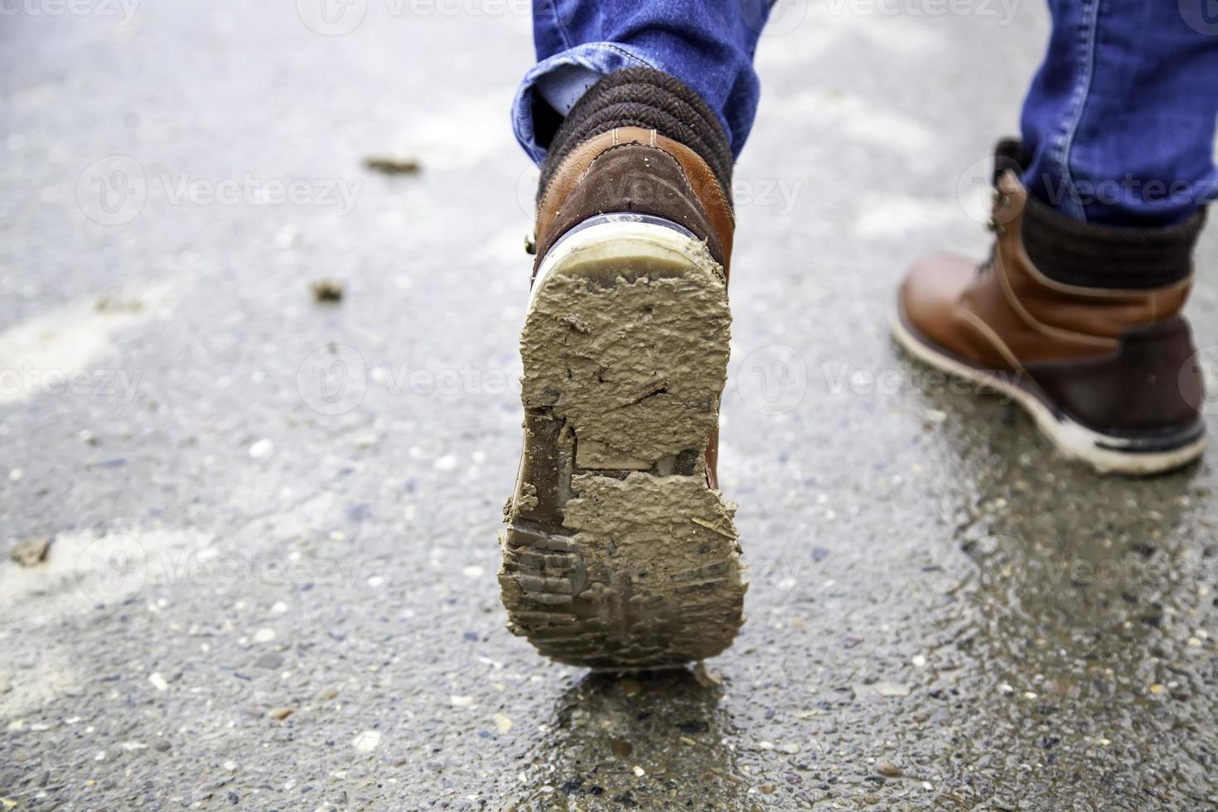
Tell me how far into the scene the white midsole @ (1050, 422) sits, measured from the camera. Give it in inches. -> 39.7 inches
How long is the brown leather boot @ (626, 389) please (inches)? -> 10.2 inches
